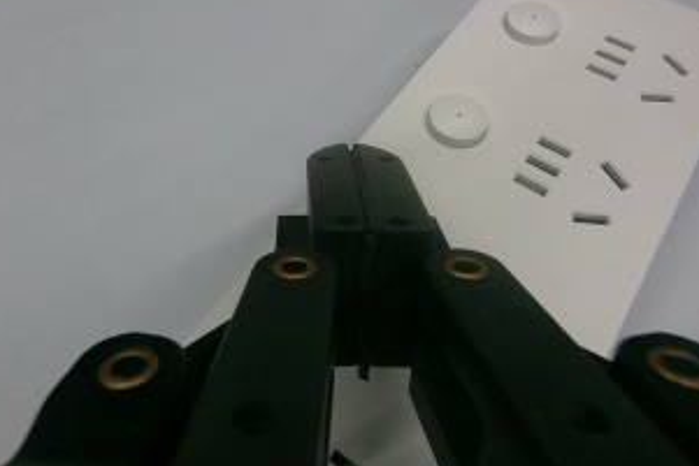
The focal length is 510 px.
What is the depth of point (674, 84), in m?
0.13
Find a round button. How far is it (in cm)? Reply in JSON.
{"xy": [532, 24], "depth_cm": 13.5}
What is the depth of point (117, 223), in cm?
14.9
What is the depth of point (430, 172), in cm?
11.6
